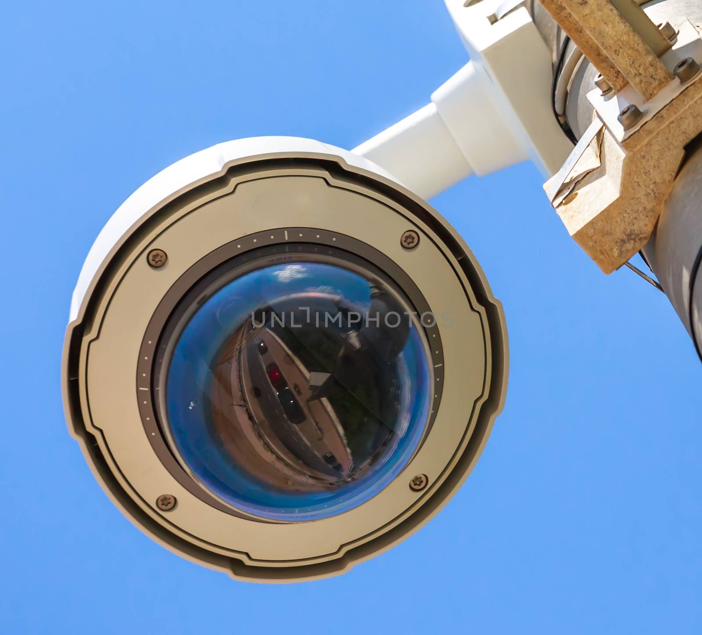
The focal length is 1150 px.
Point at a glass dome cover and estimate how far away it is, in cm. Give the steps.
Location: (295, 385)
Edge pixels: (171, 448), (417, 321)
Apparent size = √((417 − 171)² + (448 − 321)²) = 277 px
Actual size ≈ 13.4 cm
Distance from the camera = focal length × actual size ÷ apparent size = 1150 × 13.4 ÷ 277 = 55.6 cm
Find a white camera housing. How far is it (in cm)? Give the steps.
Location: (231, 228)
Edge pixels: (66, 414), (484, 278)
Apparent size = √((484 − 66)² + (414 − 278)²) = 440 px
Actual size ≈ 22.1 cm
Distance from the camera = focal length × actual size ÷ apparent size = 1150 × 22.1 ÷ 440 = 57.8 cm
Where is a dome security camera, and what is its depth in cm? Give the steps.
Location: (280, 358)
Edge pixels: (105, 228), (456, 488)
Apparent size = √((456 − 105)² + (488 − 228)²) = 437 px
Actual size ≈ 21.5 cm
Distance from the camera = focal length × actual size ÷ apparent size = 1150 × 21.5 ÷ 437 = 56.6 cm
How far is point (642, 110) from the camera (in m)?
0.499
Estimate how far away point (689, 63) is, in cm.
48.3
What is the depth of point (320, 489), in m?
0.575
